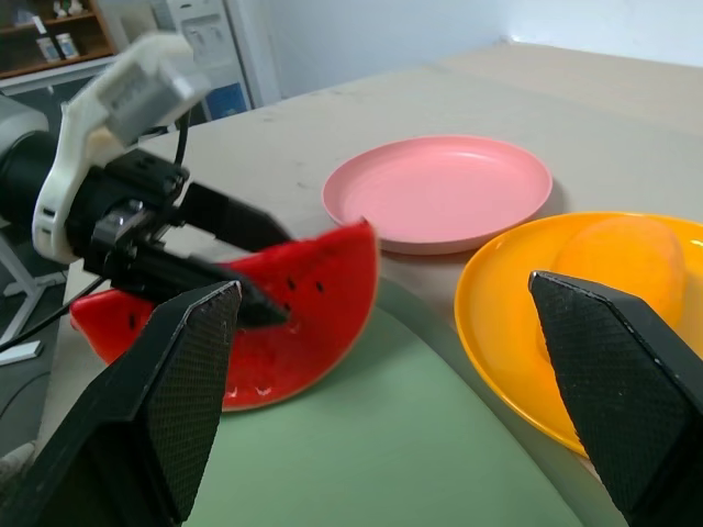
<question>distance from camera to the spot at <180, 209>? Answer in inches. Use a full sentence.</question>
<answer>The camera sees the spot at <180, 209> at a depth of 9.8 inches.</answer>
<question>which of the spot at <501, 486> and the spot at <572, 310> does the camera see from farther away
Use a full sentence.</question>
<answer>Seen from the camera, of the spot at <501, 486> and the spot at <572, 310> the further one is the spot at <501, 486>.</answer>
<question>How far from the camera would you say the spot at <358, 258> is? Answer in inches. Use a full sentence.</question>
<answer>The camera sees the spot at <358, 258> at a depth of 8.7 inches.</answer>
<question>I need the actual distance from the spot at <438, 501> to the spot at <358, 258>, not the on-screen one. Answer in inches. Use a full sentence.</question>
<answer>In the real scene, the spot at <438, 501> and the spot at <358, 258> are separated by 4.5 inches, point to point.</answer>
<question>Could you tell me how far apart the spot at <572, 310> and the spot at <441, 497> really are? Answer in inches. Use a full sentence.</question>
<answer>The direct distance between the spot at <572, 310> and the spot at <441, 497> works out to 5.1 inches.</answer>
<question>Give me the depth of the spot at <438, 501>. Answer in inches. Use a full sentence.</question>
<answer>As far as I can tell, the spot at <438, 501> is 7.0 inches from the camera.</answer>
